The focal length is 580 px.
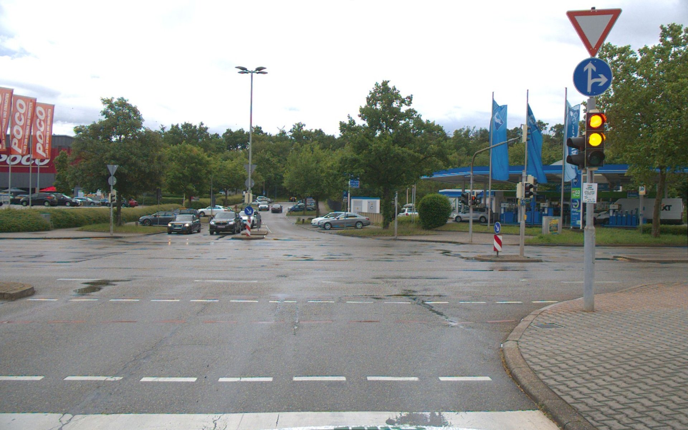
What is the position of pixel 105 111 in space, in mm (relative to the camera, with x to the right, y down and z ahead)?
(-18681, -7266, 44367)

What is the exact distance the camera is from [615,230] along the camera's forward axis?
4204cm

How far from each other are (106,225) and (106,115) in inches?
317

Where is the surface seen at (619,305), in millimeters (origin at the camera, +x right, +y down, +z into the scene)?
(4478, 1492, 9602)

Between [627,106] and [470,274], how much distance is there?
23.4 m

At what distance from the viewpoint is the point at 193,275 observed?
14.5 meters

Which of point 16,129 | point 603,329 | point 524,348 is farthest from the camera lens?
point 16,129

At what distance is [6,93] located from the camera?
38.1 metres

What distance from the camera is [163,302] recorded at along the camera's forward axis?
397 inches

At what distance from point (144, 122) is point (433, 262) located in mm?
33693

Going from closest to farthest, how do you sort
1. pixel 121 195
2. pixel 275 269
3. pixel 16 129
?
1. pixel 275 269
2. pixel 16 129
3. pixel 121 195

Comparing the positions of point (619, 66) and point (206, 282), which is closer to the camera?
point (619, 66)

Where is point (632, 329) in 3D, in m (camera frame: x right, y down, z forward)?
(3.66, 1.45, 7.48)

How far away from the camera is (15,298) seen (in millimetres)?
10124

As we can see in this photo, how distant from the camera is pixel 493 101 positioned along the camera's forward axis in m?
44.3

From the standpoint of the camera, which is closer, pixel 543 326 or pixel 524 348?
pixel 524 348

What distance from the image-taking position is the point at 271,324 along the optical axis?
8114mm

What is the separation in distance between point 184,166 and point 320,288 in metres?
59.9

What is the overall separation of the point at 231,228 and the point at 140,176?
8.60 m

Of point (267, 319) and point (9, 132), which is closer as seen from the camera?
point (267, 319)

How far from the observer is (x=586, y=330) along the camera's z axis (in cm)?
755

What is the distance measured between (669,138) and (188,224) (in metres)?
32.8

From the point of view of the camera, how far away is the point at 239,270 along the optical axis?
16.0 metres
